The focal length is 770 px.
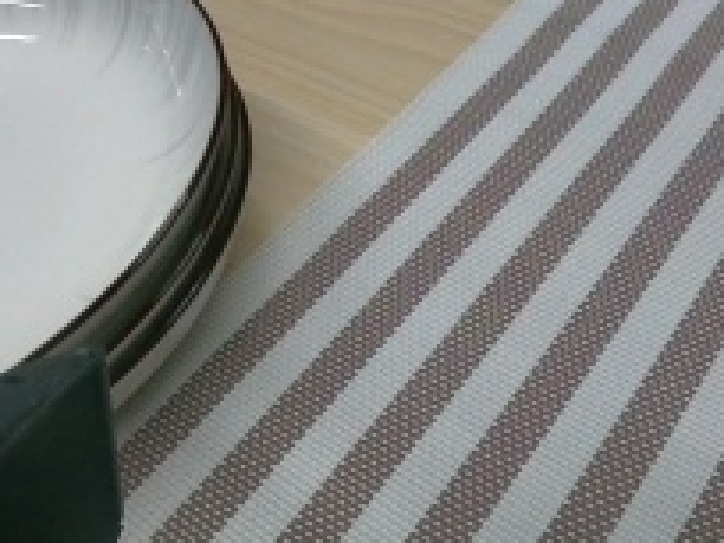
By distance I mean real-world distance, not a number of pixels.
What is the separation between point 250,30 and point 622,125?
136 mm

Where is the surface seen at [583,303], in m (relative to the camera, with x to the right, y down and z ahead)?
(0.055, 0.008, 0.189)

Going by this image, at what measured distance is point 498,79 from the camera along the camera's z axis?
24.9 cm

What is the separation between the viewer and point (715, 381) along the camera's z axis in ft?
0.56

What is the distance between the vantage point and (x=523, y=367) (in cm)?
18.0

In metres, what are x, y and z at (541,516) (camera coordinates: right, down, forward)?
(0.037, 0.051, 0.156)

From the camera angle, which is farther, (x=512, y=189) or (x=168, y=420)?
(x=512, y=189)

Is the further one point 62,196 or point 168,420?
point 62,196

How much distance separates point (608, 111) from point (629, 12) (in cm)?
5.4

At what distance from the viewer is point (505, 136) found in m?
0.23

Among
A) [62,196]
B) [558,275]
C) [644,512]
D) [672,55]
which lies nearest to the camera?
[644,512]

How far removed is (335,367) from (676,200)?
0.10 metres

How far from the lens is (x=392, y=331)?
0.19m

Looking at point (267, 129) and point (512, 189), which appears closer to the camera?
point (512, 189)

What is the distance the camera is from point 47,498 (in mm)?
73

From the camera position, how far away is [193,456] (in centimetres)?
17.7

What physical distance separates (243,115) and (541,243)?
0.08 meters

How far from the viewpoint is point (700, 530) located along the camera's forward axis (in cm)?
15.0

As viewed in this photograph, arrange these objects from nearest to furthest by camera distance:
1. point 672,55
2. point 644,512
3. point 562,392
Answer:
point 644,512 → point 562,392 → point 672,55

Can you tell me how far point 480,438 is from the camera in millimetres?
170

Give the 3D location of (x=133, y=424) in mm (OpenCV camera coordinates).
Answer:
(-54, 36, 185)

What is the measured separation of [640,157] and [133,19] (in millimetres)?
149

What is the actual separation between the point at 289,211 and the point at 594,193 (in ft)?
0.28
